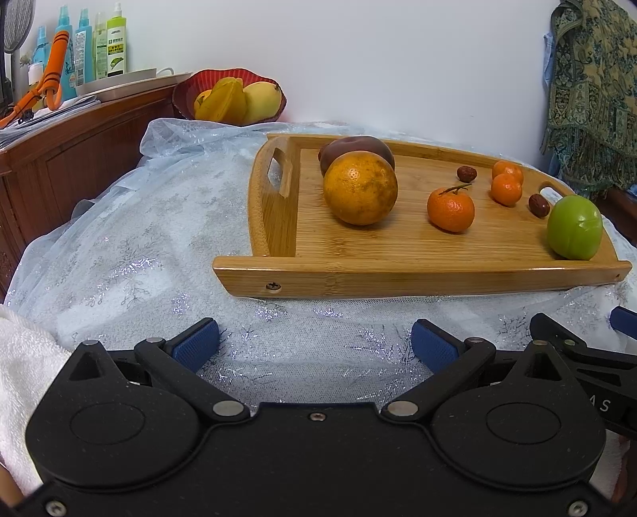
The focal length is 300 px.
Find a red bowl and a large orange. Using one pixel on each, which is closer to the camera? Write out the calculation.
Red bowl: at (184, 94), depth ≈ 47.5 cm
Large orange: at (359, 182), depth ≈ 19.2 cm
Depths: 19.2 < 47.5
Closer: large orange
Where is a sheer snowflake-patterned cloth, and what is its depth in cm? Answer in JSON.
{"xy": [127, 273], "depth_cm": 18.3}
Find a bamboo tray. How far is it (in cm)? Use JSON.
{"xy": [392, 268], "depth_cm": 15.7}
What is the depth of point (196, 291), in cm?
17.1
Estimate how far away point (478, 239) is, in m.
0.220
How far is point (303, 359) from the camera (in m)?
0.139
